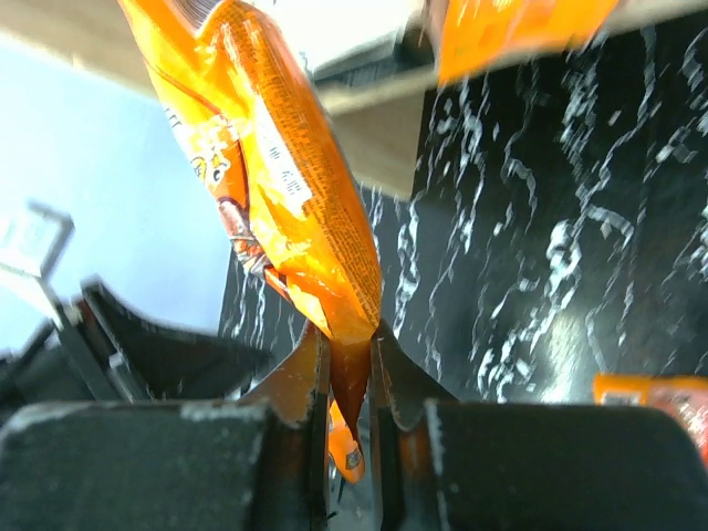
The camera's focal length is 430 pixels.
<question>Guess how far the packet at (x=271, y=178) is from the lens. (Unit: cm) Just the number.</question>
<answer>11.3</answer>
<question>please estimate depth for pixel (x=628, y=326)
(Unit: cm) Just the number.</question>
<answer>31.5</answer>
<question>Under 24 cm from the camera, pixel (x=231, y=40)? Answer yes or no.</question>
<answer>Yes</answer>
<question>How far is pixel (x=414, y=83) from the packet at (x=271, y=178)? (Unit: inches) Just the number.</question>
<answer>4.8</answer>
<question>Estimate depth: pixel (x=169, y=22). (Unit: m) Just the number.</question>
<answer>0.107</answer>
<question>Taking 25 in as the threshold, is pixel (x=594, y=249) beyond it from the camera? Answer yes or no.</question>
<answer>No</answer>
